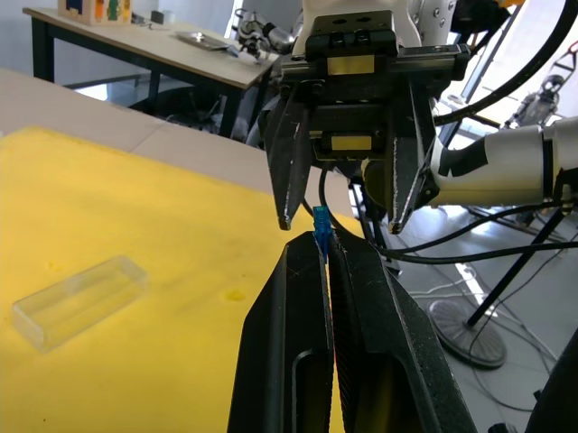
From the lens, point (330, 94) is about 6.1 in away.
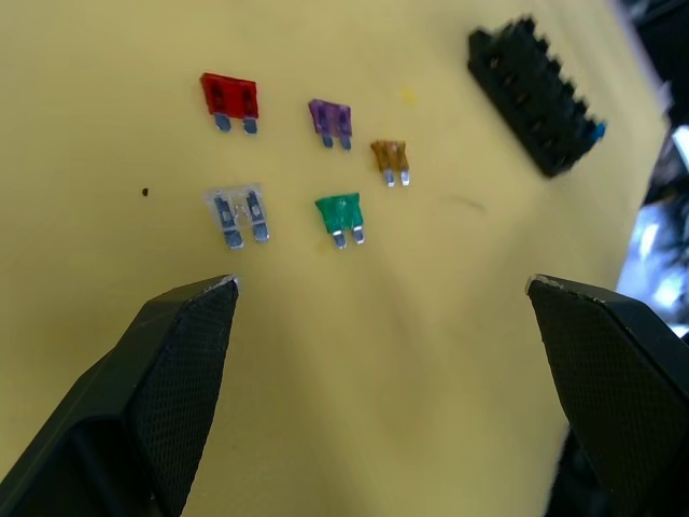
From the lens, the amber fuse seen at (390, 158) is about 7.3 in away.
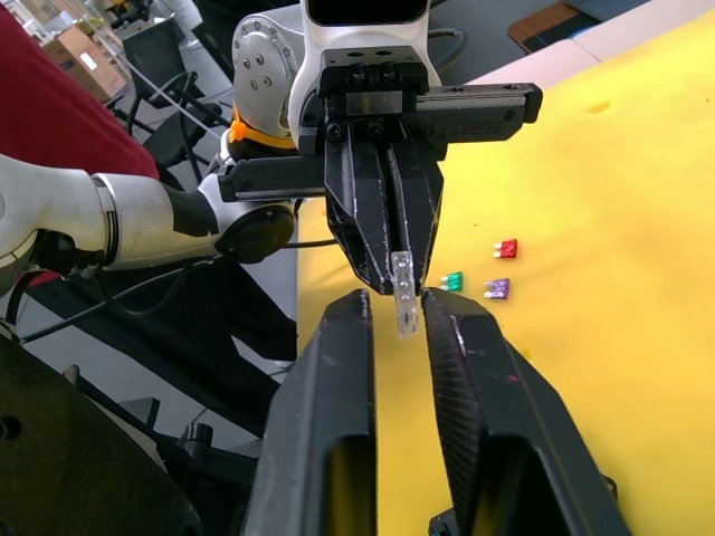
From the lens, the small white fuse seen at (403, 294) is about 3.9 in away.
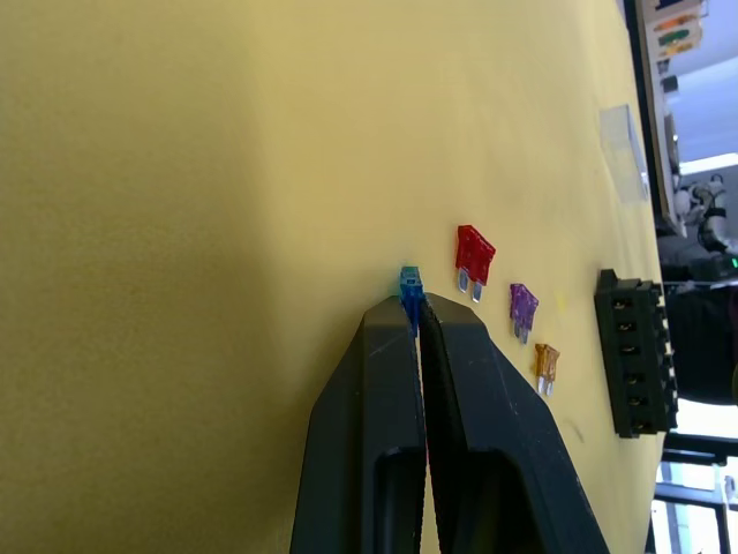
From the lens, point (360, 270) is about 4.0 in away.
